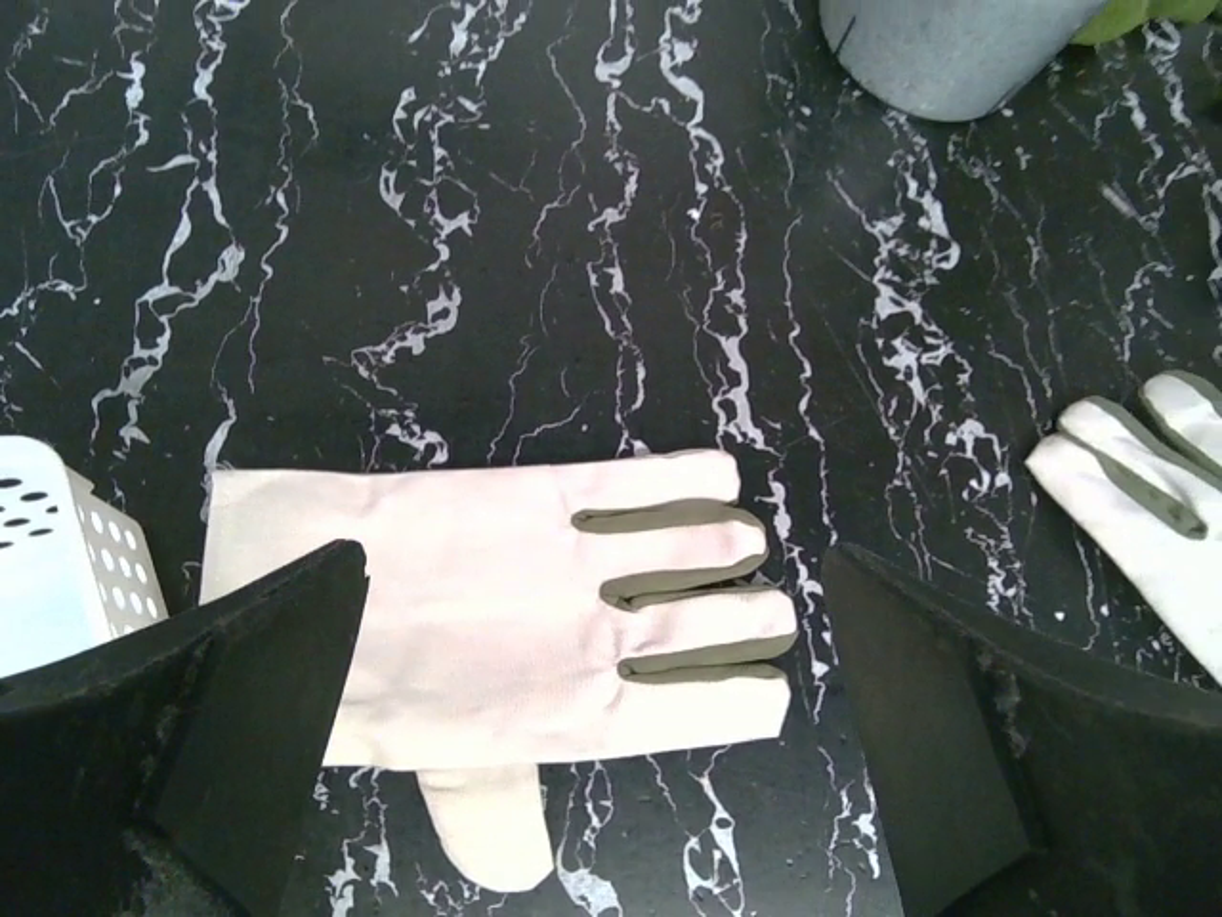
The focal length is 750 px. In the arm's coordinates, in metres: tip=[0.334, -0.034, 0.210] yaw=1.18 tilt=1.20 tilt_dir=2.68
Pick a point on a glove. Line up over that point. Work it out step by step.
Glove: at (545, 625)
Spot straight below the gripper: (520, 643)
Gap right in the picture ≈ 0.011 m
Gap up in the picture ≈ 0.008 m
Picture right, in the arm's axes = (cos(yaw), sin(yaw)) = (cos(1.18), sin(1.18)) = (0.381, 0.925)
Picture up, in the arm's axes = (-sin(yaw), cos(yaw)) = (-0.925, 0.381)
Move = gap right × picture right + gap up × picture up = 0.011 × (0.381, 0.925) + 0.008 × (-0.925, 0.381) = (-0.003, 0.013) m
Target = tip + move = (0.334, -0.034) + (-0.003, 0.013) = (0.331, -0.021) m
Distance to move = √((-0.003)² + 0.013²) = 0.013 m
Lined up to begin with (within 0.02 m)? 0.013 < 0.02, so yes
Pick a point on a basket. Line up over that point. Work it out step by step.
Basket: at (48, 612)
Spot straight below the gripper: (520, 643)
Gap right in the picture ≈ -0.193 m
Gap up in the picture ≈ 0.008 m
Picture right, in the arm's axes = (cos(yaw), sin(yaw)) = (cos(1.18), sin(1.18)) = (0.381, 0.925)
Picture up, in the arm's axes = (-sin(yaw), cos(yaw)) = (-0.925, 0.381)
Move = gap right × picture right + gap up × picture up = -0.193 × (0.381, 0.925) + 0.008 × (-0.925, 0.381) = (-0.081, -0.175) m
Target = tip + move = (0.334, -0.034) + (-0.081, -0.175) = (0.253, -0.209) m
Distance to move = √((-0.081)² + (-0.175)²) = 0.193 m
Lined up to begin with (within 0.02 m)? 0.193 ≥ 0.02, so no
